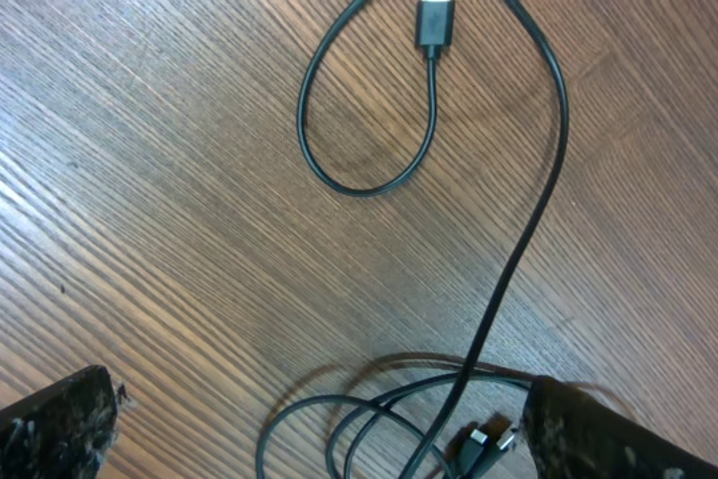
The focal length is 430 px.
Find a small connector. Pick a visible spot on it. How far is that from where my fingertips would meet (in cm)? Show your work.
Where the fingertips would meet: pixel (320, 393), depth ~ 9.5 cm
Small connector: pixel (432, 19), depth ~ 17.8 cm
Forward = object depth - fingertip depth = 17.8 - 9.5 = 8.3 cm
Right of the fingertips ~ 4.6 cm
Down from the fingertips ~ -12.6 cm
Distance = sqrt(forward**2 + right**2 + down**2) = sqrt(8.3**2 + 4.6**2 + (-12.6)**2) = 15.8 cm
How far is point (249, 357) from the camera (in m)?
0.231
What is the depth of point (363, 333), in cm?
23.1
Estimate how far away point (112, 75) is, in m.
0.182
